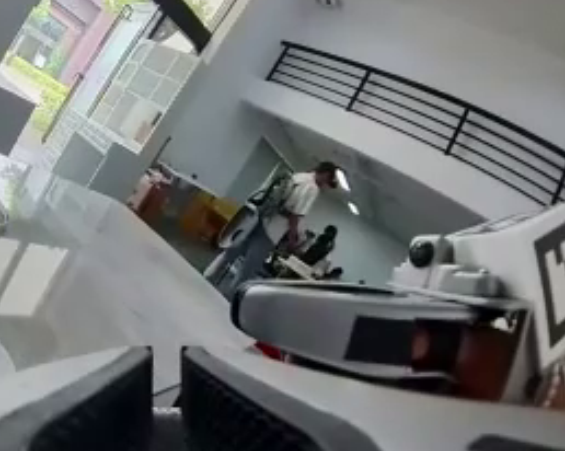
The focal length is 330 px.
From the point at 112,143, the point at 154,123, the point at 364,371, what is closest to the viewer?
the point at 364,371

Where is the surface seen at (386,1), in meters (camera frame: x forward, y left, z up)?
(5.107, -2.017, 3.686)

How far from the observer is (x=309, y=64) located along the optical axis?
17.555 ft

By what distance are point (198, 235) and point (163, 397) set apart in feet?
16.606

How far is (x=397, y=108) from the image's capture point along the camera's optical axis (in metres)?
4.856

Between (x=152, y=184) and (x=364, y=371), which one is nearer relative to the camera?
(x=364, y=371)

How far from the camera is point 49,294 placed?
35.4 centimetres

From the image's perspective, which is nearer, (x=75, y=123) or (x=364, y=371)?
(x=364, y=371)

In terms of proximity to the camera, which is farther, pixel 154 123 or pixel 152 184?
pixel 152 184

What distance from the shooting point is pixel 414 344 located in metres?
0.157

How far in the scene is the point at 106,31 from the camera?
3.448m

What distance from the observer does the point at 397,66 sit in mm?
4916

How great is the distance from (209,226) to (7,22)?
4.315 metres

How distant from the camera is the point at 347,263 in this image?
7.580 m

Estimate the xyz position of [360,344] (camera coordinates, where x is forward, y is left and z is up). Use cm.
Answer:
(15.4, -3.6, -5.3)

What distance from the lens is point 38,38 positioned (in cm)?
270.7

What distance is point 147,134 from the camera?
300.2 cm

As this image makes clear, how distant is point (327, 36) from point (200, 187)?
11.241 ft

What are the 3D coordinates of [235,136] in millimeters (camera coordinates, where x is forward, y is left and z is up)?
(5693, 781, 1564)

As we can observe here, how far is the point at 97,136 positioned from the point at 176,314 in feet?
9.264

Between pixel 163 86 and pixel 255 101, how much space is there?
99.14 inches

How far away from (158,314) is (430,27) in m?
5.994

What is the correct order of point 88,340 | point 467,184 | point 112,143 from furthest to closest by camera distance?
point 467,184, point 112,143, point 88,340
